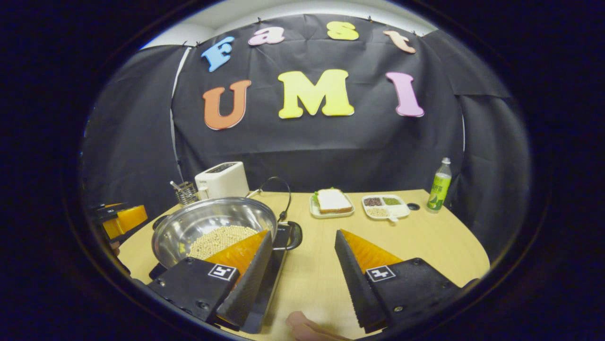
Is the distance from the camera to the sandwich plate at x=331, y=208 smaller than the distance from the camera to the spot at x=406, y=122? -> Yes.
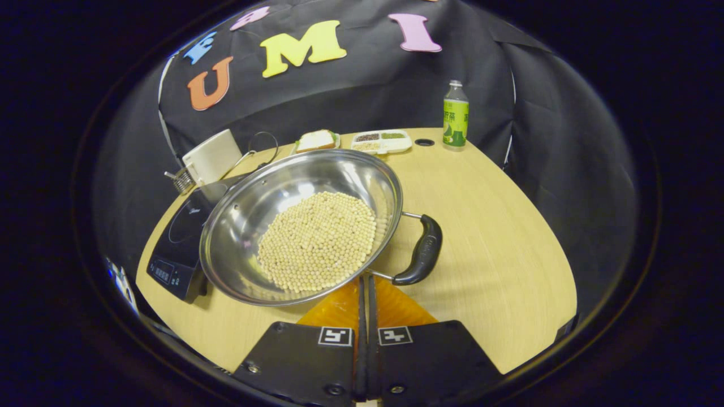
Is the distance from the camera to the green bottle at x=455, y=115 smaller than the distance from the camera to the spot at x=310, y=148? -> Yes.
